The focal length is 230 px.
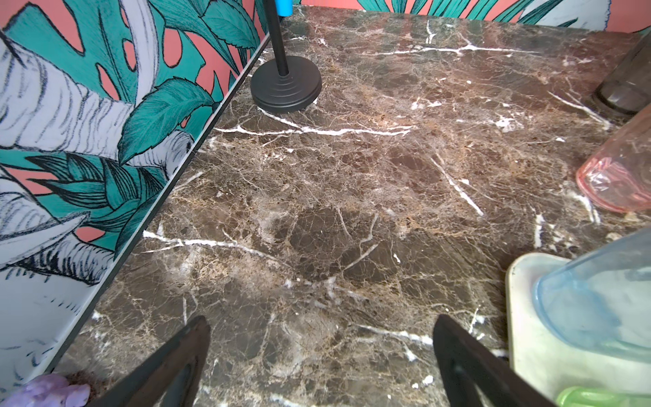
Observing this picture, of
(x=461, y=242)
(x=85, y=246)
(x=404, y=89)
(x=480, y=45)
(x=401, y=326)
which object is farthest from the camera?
(x=480, y=45)

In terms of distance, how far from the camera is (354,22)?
1.466 ft

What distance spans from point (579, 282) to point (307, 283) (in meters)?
0.21

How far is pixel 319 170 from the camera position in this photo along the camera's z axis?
0.971ft

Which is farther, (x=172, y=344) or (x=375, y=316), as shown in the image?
(x=375, y=316)

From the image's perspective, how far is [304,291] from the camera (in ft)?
0.76

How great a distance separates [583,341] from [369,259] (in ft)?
0.54

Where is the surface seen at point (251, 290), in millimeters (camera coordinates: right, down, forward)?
(-69, 90, 234)

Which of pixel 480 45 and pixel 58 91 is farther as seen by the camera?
pixel 480 45

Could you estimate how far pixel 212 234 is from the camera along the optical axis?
0.870 ft

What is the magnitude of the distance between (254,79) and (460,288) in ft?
1.24

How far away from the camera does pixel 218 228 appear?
268 millimetres

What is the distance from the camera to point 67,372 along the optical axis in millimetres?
212

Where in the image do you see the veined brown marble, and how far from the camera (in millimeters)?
(351,177), 287 millimeters

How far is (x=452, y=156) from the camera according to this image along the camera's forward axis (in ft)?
0.95

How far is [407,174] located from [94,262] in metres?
0.40

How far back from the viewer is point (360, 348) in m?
0.20

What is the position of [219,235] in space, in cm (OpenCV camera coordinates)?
(-11.4, 4.2, 26.4)
